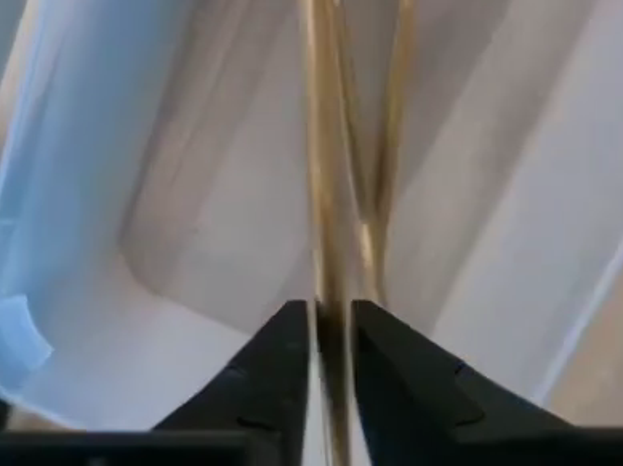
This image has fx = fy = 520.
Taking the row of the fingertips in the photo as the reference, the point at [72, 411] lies below it.
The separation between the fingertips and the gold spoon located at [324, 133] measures 6.4 centimetres.
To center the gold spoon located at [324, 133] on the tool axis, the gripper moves 0.1 centimetres to the right and 3.1 centimetres up.
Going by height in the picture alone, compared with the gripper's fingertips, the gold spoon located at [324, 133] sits higher.
